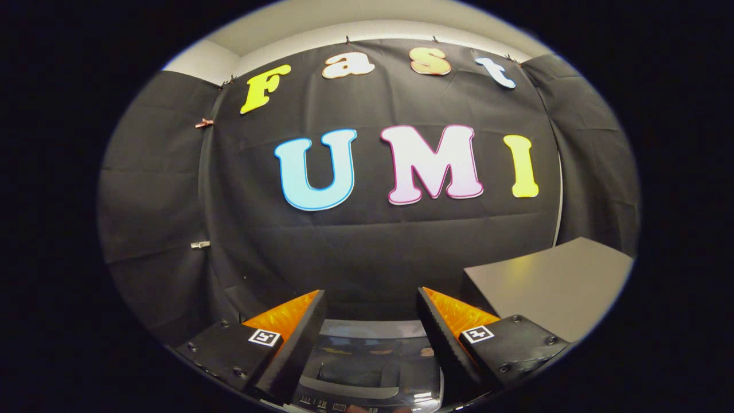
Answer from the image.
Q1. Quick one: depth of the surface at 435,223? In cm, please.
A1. About 63.2cm

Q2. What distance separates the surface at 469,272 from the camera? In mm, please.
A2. About 280mm

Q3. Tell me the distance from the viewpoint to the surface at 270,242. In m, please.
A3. About 0.678m

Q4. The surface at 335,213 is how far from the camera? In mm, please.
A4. About 658mm

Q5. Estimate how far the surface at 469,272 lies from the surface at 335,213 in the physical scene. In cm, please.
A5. About 49.7cm

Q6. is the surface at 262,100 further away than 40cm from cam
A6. Yes

